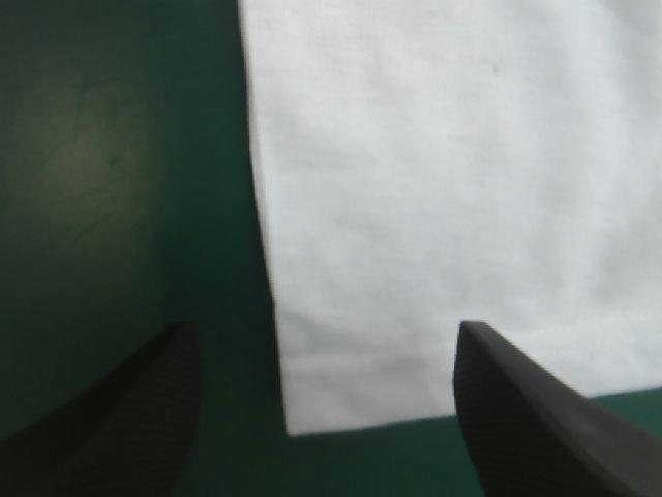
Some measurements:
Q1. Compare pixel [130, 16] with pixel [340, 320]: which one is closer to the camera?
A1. Closer: pixel [130, 16]

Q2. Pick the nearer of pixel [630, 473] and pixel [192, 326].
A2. pixel [630, 473]

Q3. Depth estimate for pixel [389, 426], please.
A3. I'd say 15.1 cm.

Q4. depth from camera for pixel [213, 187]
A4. It's about 12.9 cm away.

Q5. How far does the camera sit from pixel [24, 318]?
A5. Roughly 13.5 cm.

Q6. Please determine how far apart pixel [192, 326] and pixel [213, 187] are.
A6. Roughly 3.6 cm.

